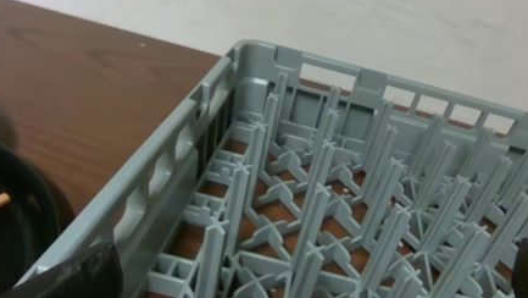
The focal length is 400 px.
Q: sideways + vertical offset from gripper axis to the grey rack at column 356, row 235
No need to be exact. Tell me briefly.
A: Move the gripper 4cm to the right and 15cm down.
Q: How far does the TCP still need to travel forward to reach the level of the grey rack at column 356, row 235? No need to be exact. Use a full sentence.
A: The approach-axis offset between the TCP and the grey rack is 20cm.
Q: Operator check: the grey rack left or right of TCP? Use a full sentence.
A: Relative to the end effector, the grey rack falls on the right.
